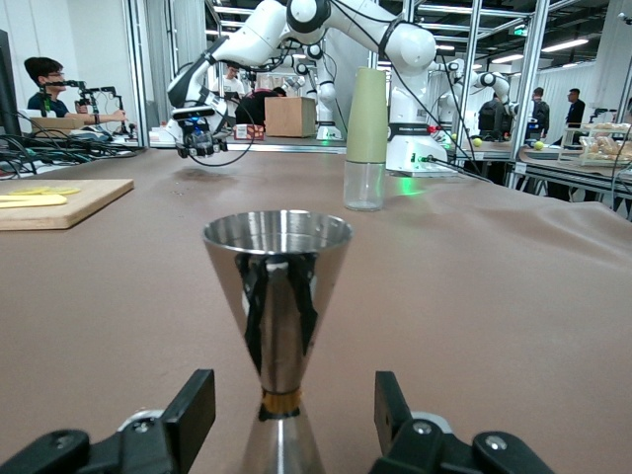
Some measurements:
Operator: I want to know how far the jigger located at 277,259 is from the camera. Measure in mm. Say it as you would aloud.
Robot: one hundred millimetres
